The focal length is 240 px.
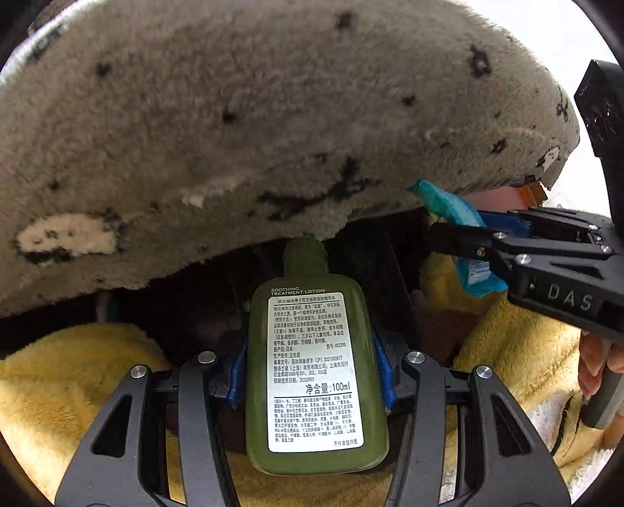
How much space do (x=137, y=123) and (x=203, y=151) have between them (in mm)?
37

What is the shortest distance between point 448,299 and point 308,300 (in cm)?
35.3

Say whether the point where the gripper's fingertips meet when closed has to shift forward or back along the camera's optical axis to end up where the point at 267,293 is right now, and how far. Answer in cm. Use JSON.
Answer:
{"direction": "back", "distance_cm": 3.4}

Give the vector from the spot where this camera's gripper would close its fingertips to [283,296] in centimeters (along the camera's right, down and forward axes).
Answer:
(-1.1, -1.7, -3.6)

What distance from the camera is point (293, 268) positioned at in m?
0.114

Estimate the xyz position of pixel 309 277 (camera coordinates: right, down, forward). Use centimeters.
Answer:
(-0.1, 1.1, 10.0)

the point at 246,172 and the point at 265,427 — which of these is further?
the point at 246,172

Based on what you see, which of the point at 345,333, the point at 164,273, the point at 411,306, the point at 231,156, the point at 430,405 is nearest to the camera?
the point at 430,405

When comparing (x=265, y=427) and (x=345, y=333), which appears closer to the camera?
(x=265, y=427)

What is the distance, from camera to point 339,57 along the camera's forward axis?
0.079 meters

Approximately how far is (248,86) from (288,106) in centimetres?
2.2

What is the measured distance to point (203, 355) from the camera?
7.4 cm

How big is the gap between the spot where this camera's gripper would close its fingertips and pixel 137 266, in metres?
0.142

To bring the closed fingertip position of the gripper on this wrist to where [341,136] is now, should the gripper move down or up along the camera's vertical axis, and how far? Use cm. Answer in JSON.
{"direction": "up", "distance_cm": 9.9}

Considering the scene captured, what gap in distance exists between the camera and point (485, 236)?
97 millimetres

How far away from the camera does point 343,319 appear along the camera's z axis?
0.286ft

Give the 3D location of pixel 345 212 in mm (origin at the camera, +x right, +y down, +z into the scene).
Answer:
(28, -33, 202)

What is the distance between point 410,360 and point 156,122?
0.443 feet

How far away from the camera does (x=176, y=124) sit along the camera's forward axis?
80 millimetres

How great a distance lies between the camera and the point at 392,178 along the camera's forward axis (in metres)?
0.180

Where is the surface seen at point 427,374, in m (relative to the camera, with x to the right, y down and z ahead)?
(0.037, 0.040, 0.064)

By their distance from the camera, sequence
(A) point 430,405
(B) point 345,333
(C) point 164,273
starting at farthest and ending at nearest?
(C) point 164,273, (B) point 345,333, (A) point 430,405

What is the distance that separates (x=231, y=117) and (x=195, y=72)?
0.028 metres

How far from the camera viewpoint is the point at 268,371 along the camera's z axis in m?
0.074

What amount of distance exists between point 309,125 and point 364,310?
0.299 feet

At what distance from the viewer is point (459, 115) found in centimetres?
12.6

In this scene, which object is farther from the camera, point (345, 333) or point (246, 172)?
point (246, 172)
